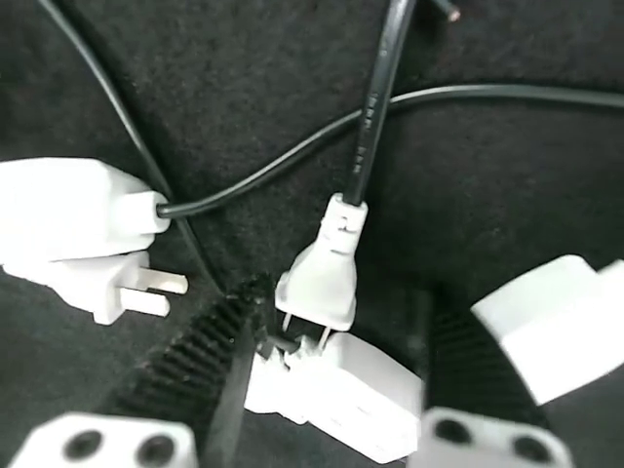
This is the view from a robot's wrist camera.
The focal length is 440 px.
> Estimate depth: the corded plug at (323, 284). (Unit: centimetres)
11.6 centimetres.
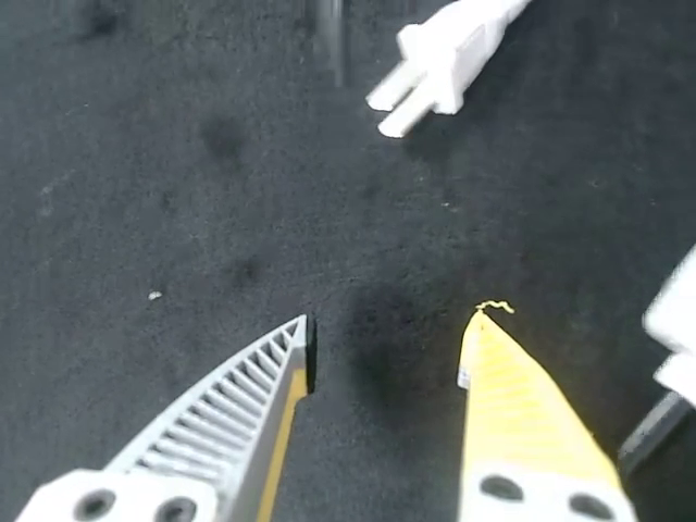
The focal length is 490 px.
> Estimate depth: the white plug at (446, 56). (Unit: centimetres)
11.6 centimetres.
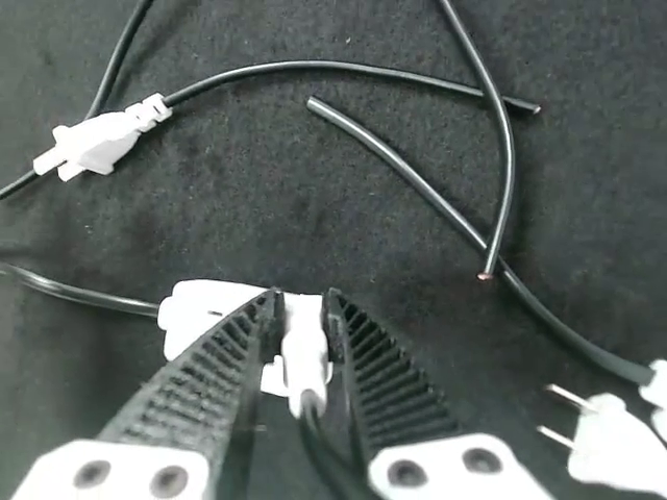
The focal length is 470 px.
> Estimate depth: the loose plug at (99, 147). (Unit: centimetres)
16.9 centimetres.
